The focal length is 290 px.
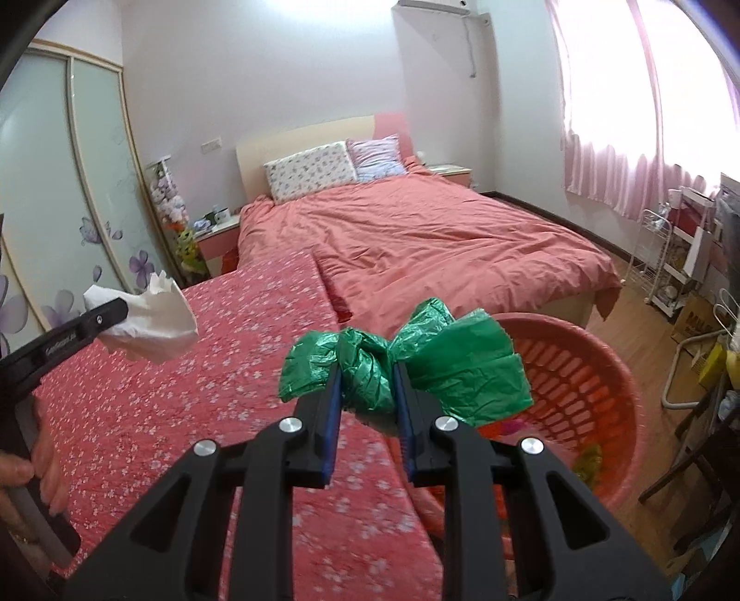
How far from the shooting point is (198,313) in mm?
427

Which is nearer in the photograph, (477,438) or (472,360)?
(477,438)

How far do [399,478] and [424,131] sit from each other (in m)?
2.845

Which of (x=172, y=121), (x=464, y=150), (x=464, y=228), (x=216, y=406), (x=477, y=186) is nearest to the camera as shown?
(x=216, y=406)

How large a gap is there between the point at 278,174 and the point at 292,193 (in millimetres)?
197

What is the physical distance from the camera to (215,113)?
66.84 inches

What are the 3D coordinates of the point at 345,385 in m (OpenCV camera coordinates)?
(-0.009, 0.033, 0.113)

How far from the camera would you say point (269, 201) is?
1.965 metres

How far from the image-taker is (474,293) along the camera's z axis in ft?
2.467

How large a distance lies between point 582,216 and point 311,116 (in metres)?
2.503

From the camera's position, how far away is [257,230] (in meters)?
1.567

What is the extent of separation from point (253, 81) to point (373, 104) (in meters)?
1.076

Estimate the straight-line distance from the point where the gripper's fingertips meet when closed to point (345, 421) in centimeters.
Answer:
13.2

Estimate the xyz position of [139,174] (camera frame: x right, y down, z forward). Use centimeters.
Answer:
(-195.0, -109.6, 164.3)

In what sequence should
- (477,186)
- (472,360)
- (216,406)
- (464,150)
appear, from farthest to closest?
(477,186) > (464,150) > (216,406) > (472,360)

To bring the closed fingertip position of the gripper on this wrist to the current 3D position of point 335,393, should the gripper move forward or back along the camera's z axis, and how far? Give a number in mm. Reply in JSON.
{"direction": "back", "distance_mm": 30}

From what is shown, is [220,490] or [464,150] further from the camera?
[464,150]

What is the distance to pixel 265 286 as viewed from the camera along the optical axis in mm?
461

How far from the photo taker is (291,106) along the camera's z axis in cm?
188.9

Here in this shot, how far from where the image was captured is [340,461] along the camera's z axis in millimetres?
207

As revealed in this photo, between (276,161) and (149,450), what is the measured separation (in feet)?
7.210

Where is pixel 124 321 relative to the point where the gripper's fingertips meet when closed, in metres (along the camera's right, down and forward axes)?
(-0.191, -0.023, 0.032)

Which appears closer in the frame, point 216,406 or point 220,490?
point 220,490

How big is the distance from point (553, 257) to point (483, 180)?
7.789 ft

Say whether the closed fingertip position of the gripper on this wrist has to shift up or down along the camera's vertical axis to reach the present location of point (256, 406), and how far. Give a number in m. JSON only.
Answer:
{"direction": "down", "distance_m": 0.069}

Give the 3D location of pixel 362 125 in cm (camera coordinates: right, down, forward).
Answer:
(-5.2, -151.4, 209.8)

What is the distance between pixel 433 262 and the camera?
93.8cm
